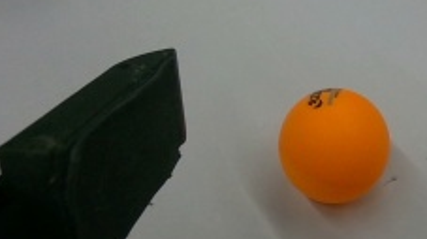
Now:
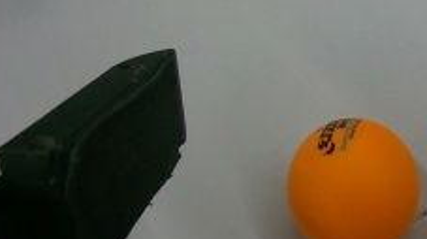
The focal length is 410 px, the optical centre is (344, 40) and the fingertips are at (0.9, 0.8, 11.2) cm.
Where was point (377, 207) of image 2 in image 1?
[354, 151]
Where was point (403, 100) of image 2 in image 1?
[377, 91]
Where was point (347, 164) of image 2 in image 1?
[332, 115]
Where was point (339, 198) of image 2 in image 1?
[324, 142]
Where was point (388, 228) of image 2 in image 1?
[363, 171]
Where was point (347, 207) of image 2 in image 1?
[330, 150]
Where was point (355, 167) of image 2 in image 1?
[338, 117]
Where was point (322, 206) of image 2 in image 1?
[310, 148]
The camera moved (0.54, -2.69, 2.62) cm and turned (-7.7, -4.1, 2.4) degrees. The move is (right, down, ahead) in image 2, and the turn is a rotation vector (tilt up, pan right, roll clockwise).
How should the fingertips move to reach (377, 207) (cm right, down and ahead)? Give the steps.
Same point in image 1: (354, 151)
Lens distortion: small
Without the rotation = (354, 151) rotated by (7.7, 4.1, -2.4) degrees = (386, 93)
Shift in y = 93 - 207 = -114 px
Pixels from centre = 93 - 40 = 53 px
Depth = (focal length * move down - pixels from centre * move ahead) / shift = (410 * (-2.69) - 53 * 2.62) / (-114) = (-1102.9 - 138.86) / (-114) = -1241.76 / (-114) = 10.9 cm
Right of the camera = (x - centre x) * depth / focal length = (377 - 344) * 10.9 / 410 = 0.9 cm
Down from the camera = (y - centre y) * depth / focal length = (207 - 40) * 10.9 / 410 = 4.4 cm
Offset = (right, down, depth) - fingertips = (0.9, 4.4, 10.9) - (0.9, 0.8, 11.2) = (0.0, 3.6, -0.3) cm
Between the fingers? no
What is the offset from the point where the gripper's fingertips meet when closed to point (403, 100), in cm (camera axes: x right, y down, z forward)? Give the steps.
Same point in image 1: (377, 91)
Lens distortion: small
Without the rotation = (377, 91) rotated by (7.7, 4.1, -2.4) degrees = (407, 34)
Shift in y = 34 - 100 = -66 px
Pixels from centre = 34 - 40 = -6 px
Depth = (focal length * move down - pixels from centre * move ahead) / shift = (410 * (-2.69) - (-6) * 2.62) / (-66) = (-1102.9 - (-15.72)) / (-66) = -1087.18 / (-66) = 16.5 cm
Right of the camera = (x - centre x) * depth / focal length = (403 - 344) * 16.5 / 410 = 2.4 cm
Down from the camera = (y - centre y) * depth / focal length = (100 - 40) * 16.5 / 410 = 2.4 cm
Offset = (right, down, depth) - fingertips = (2.4, 2.4, 16.5) - (0.9, 0.8, 11.2) = (1.5, 1.6, 5.3) cm
Between the fingers? no
